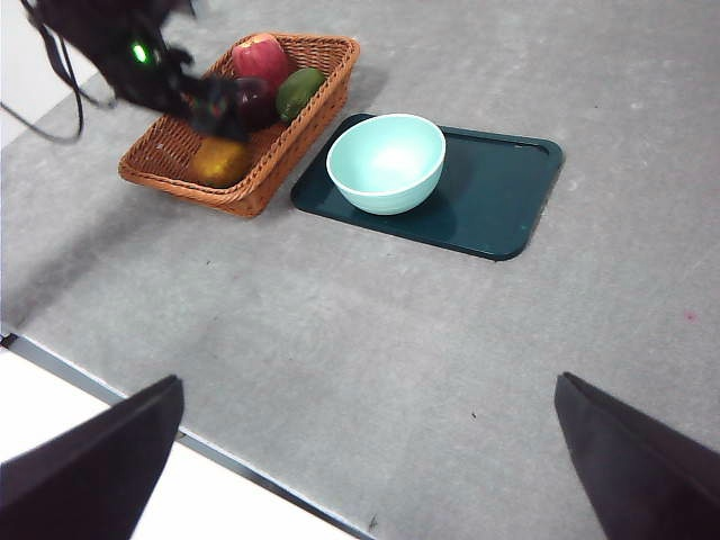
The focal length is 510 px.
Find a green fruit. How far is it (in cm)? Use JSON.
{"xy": [304, 83], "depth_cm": 61.2}
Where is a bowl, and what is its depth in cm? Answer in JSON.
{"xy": [386, 162], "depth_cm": 55.3}
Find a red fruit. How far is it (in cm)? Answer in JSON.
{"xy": [259, 56], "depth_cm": 64.8}
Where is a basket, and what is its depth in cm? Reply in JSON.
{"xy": [155, 162], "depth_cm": 61.7}
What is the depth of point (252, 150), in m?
0.638
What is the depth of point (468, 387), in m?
0.406
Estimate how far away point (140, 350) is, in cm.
49.5
